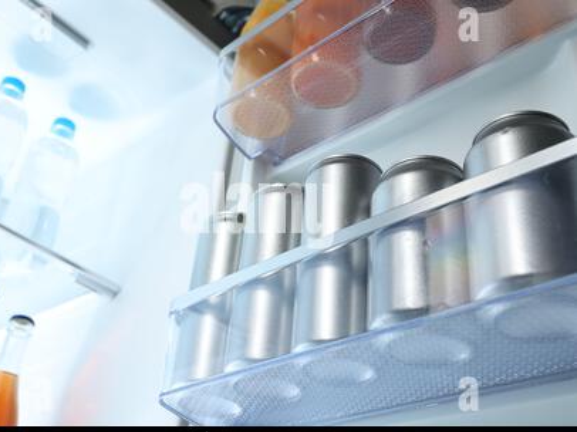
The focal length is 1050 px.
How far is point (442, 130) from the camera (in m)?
0.832
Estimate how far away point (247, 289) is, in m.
0.748
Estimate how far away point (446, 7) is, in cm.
78.5
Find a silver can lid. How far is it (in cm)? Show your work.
Position in the image: (518, 122)
Edge pixels: (479, 130), (560, 118)
Apparent size = √((560 - 479)² + (130 - 118)²) = 82 px
True size ≈ 5.3 cm
Distance = focal length · true size / apparent size = 1050 · 5.3 / 82 = 67.9 cm
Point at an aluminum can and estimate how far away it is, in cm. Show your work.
Position in the image: (337, 266)
Edge pixels: (324, 341), (346, 155)
Apparent size = √((346 - 324)² + (341 - 155)²) = 187 px
True size ≈ 12.7 cm
Distance = focal length · true size / apparent size = 1050 · 12.7 / 187 = 71.3 cm
